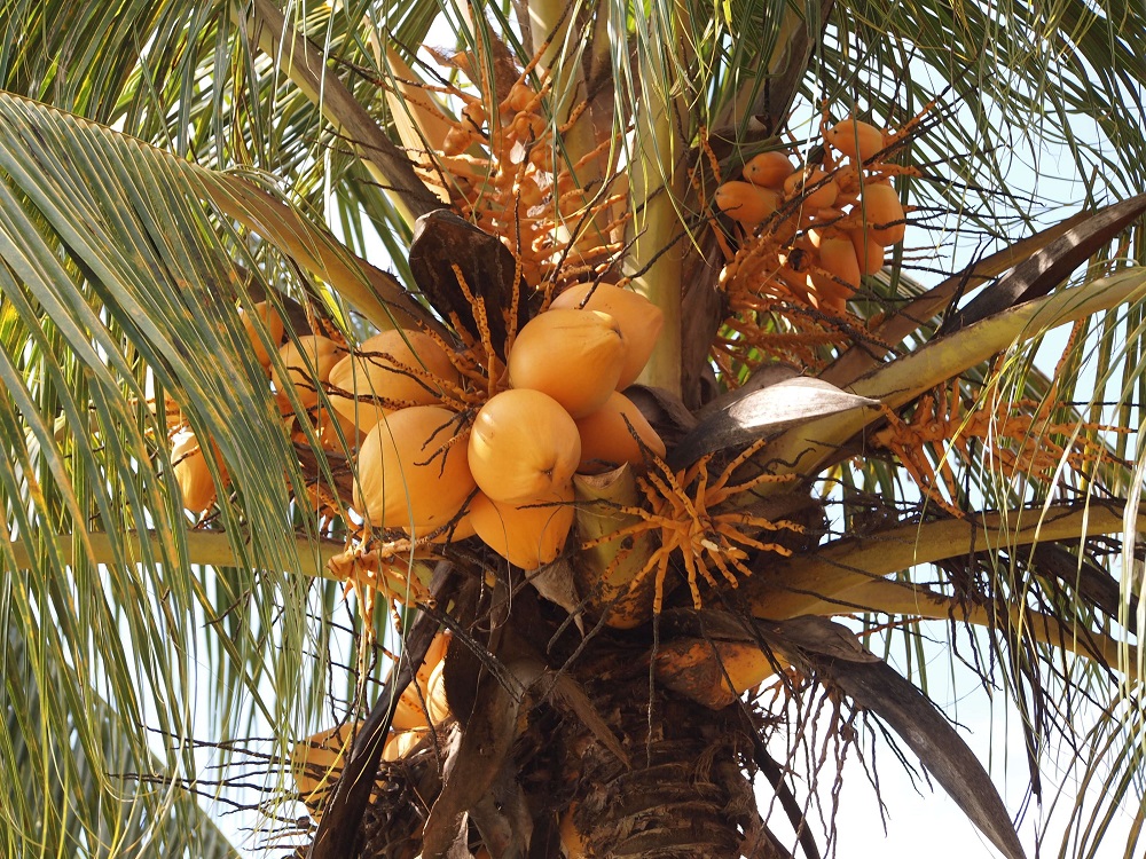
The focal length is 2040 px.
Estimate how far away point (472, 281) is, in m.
3.216
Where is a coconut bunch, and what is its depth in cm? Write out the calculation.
Pixel: (497, 425)
Endpoints: (356, 473), (656, 339)
Span in the image = sqrt((656 - 356)^2 + (473 - 339)^2) = 329 px
Physical span: about 50.7 cm
Distance from the camera = focal length * physical span / span in the image = 2040 * 50.7 / 329 = 314.4 cm
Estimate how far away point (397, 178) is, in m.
3.652
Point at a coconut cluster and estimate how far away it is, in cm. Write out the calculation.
Pixel: (559, 419)
Endpoints: (497, 552), (621, 289)
Span in the image = sqrt((621 - 497)^2 + (552 - 289)^2) = 291 px
Physical span: about 44.9 cm
Distance from the camera = focal length * physical span / span in the image = 2040 * 44.9 / 291 = 314.8 cm
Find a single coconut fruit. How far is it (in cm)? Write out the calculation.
Pixel: (391, 376)
Endpoints: (330, 398), (448, 355)
Span in the image = sqrt((448 - 330)^2 + (398 - 355)^2) = 126 px
Physical span: about 19.9 cm
Distance from the camera = focal length * physical span / span in the image = 2040 * 19.9 / 126 = 322.2 cm
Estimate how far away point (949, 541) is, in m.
3.355
